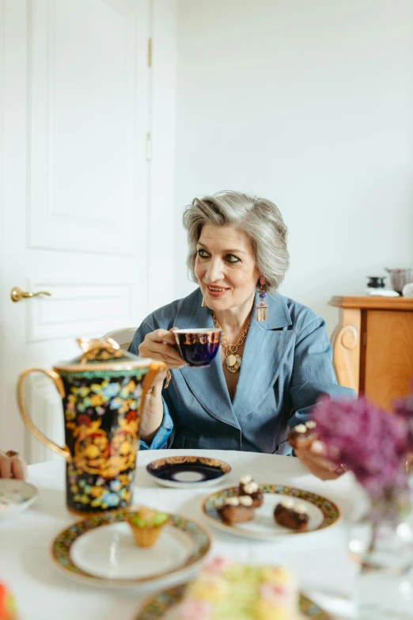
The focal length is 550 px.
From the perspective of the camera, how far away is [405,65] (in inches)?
103

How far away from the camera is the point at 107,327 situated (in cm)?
248

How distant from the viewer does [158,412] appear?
143 cm

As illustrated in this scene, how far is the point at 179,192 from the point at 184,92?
55cm

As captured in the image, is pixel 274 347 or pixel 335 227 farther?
pixel 335 227

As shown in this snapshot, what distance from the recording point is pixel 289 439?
3.10 ft

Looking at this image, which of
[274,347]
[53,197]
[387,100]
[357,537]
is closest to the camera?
[357,537]

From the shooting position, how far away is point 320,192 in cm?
275

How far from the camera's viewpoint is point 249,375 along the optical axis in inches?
60.9

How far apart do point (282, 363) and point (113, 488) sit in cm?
86

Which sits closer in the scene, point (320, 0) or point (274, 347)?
point (274, 347)

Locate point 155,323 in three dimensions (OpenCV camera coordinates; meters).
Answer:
(-0.16, 0.04, 1.70)

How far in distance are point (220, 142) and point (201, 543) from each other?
2594 mm

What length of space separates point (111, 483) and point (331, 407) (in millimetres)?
379

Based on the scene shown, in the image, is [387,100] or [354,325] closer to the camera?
[354,325]

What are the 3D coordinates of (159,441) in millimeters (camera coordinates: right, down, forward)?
(-125, 349, 1454)

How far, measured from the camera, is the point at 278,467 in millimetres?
1090

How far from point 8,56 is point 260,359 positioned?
135 centimetres

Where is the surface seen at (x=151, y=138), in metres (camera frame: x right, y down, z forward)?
(-0.28, -0.87, 2.78)

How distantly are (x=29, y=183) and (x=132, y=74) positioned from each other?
94 cm

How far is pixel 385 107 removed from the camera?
8.65 ft

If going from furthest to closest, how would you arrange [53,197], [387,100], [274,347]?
[387,100], [53,197], [274,347]

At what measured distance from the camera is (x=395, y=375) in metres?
2.16
